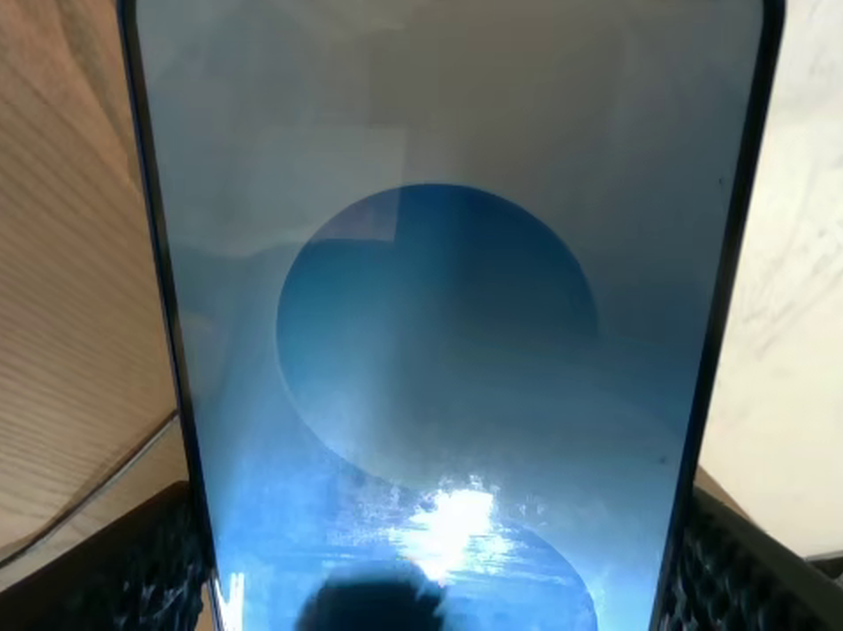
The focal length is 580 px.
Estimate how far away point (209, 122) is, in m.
0.071
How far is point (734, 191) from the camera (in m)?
0.073
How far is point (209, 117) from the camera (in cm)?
7.0
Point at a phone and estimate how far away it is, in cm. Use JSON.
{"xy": [448, 168], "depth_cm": 7.2}
